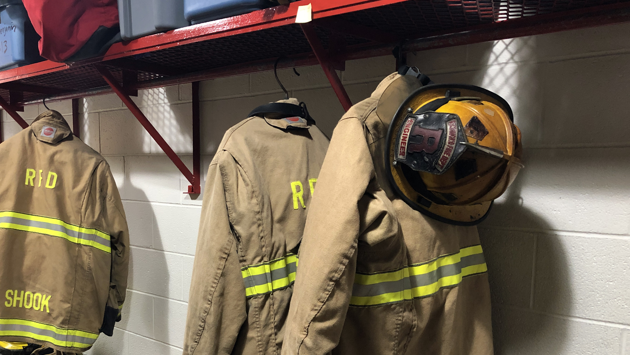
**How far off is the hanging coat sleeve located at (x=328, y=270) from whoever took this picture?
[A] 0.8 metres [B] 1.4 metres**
B

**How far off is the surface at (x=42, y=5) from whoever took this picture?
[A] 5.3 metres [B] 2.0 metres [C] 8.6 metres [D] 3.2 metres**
B

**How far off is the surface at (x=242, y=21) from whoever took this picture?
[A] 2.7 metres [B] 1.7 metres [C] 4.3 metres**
B

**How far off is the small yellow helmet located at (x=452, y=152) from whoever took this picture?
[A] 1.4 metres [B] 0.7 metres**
A

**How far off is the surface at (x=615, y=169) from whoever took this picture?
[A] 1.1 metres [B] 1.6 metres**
B

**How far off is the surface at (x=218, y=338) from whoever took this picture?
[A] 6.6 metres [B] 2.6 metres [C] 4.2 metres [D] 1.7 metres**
D

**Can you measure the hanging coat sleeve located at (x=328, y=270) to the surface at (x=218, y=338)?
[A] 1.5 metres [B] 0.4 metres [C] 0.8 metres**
B

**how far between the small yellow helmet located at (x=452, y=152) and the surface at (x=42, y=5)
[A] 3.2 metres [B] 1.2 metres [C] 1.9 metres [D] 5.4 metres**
B

